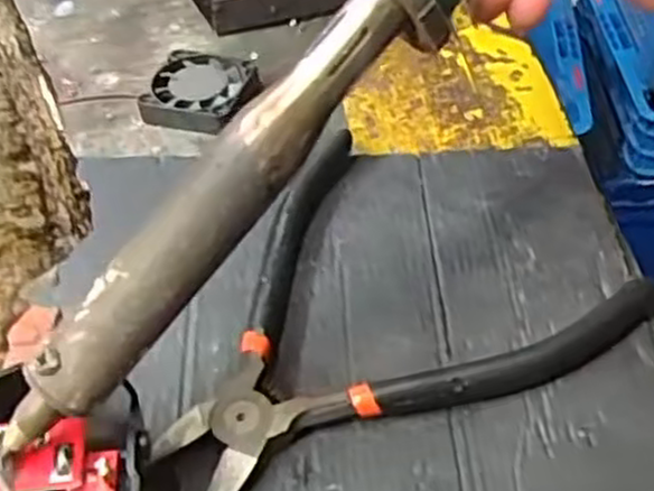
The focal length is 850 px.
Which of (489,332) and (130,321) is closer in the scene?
(130,321)

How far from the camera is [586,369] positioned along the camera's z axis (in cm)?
26.0

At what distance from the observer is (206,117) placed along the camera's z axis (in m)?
0.347

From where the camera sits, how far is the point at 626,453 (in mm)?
239

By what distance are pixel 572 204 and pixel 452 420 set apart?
0.333 feet

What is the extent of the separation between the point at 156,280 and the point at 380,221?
12.7 centimetres

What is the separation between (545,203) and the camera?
309 mm

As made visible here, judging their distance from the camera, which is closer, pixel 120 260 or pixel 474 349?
pixel 120 260

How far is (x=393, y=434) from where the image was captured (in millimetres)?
249

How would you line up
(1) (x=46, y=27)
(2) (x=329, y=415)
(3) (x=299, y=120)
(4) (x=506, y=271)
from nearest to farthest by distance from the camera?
(3) (x=299, y=120) < (2) (x=329, y=415) < (4) (x=506, y=271) < (1) (x=46, y=27)

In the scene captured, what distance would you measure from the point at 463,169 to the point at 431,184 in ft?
0.052

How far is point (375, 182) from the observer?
0.323 meters

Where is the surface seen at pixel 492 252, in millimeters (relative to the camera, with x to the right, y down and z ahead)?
(58, 3, 295)

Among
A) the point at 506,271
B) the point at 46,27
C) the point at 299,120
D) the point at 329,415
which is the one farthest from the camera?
the point at 46,27

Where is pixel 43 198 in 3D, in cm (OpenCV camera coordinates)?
(-7.4, -1.2, 22.4)

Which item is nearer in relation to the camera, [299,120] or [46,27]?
[299,120]

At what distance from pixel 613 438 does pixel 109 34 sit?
290 millimetres

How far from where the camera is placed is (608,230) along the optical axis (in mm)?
295

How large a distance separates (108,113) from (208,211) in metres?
0.183

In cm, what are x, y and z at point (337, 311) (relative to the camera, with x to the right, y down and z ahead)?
(0.4, 2.2, 28.1)

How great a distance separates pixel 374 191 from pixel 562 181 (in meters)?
0.071

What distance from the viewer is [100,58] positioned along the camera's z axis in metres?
0.389

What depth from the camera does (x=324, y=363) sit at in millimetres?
270
